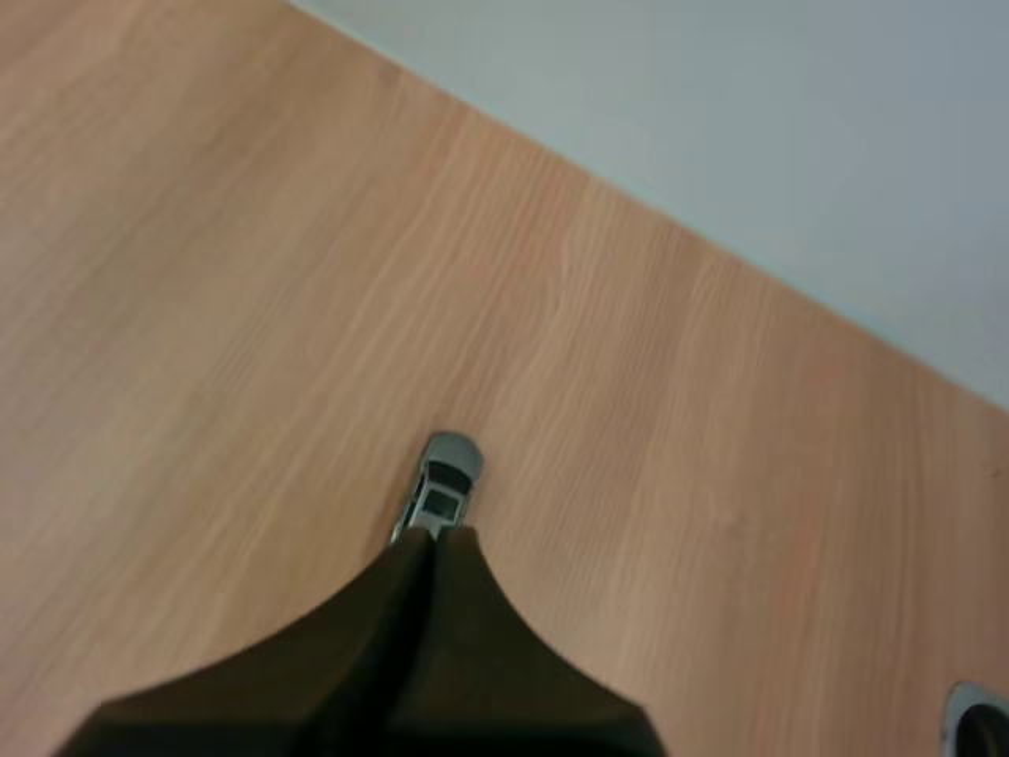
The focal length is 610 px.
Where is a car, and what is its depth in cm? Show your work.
Position in the image: (453, 461)
Edge pixels: (416, 484), (468, 504)
Apparent size = sqrt((468 - 416)**2 + (504 - 484)**2) = 56 px
True size ~ 2.3 cm
Distance from the camera = focal length * true size / apparent size = 610 * 2.3 / 56 = 25.1 cm
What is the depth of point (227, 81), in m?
0.313
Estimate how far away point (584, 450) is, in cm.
30.5
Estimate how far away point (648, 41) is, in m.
0.291
